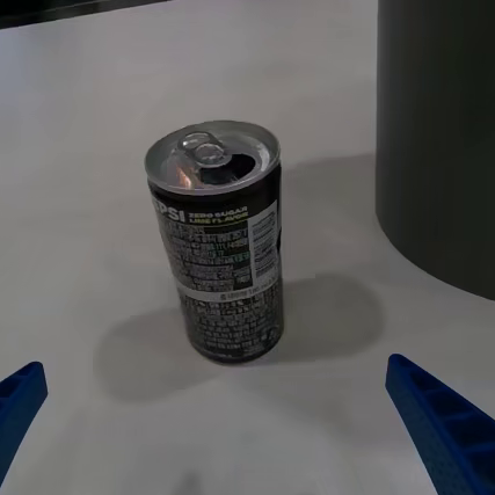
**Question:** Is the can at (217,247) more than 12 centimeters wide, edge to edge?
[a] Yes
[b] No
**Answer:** b

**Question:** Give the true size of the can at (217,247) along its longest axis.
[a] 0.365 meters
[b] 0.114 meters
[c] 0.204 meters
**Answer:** b

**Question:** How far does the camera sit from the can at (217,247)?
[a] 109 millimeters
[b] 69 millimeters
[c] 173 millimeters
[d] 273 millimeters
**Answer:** c

